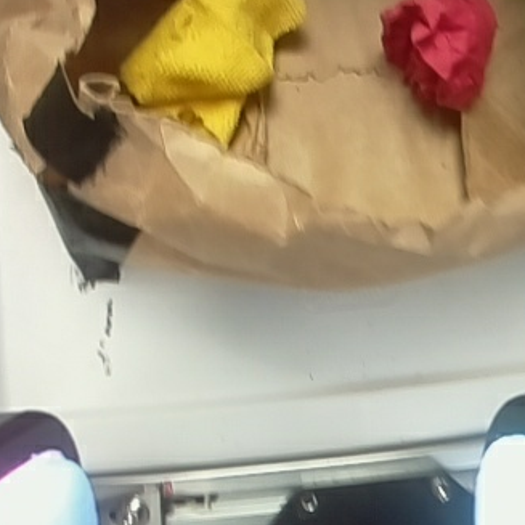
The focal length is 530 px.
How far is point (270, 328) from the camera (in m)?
0.264
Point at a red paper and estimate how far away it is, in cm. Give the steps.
Location: (439, 44)
Edge pixels: (384, 49), (492, 49)
Span in the image = 492 - 384 = 108 px
Actual span ≈ 5.2 cm
Depth = focal length · actual span / span in the image = 530 · 5.2 / 108 = 25.5 cm
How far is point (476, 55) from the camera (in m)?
0.237
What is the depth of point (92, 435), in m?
0.258
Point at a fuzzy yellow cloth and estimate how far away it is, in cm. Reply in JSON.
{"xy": [211, 28], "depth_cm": 24.1}
